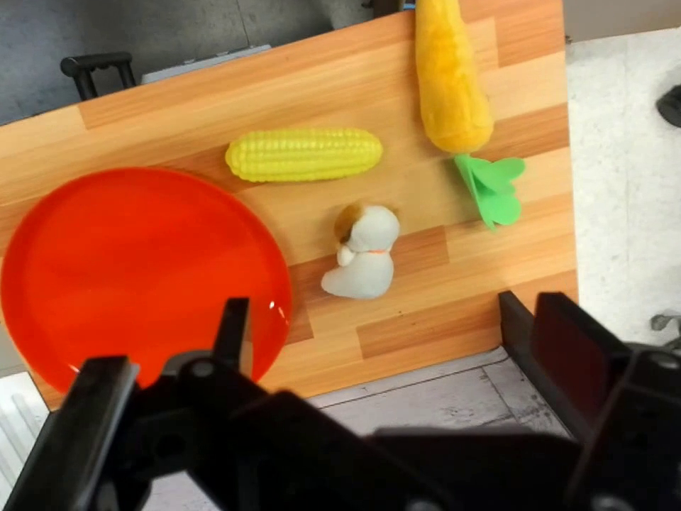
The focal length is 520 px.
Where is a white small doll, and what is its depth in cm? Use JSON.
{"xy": [367, 272], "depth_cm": 32.8}
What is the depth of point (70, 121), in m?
0.311
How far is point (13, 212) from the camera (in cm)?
33.1
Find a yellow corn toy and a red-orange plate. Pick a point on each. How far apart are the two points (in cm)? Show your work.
Yellow corn toy: pixel (304, 155), depth ≈ 30.1 cm
Red-orange plate: pixel (143, 270), depth ≈ 34.9 cm
Difference in the image plane ≈ 12.7 cm
Depth difference = 34.9 - 30.1 = 4.8 cm
Distance = sqrt(difference in the image plane^2 + depth difference^2) = sqrt(12.7^2 + 4.8^2) = 13.6 cm
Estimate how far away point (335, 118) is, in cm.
32.0
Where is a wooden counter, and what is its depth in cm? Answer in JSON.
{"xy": [420, 322], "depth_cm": 37.9}
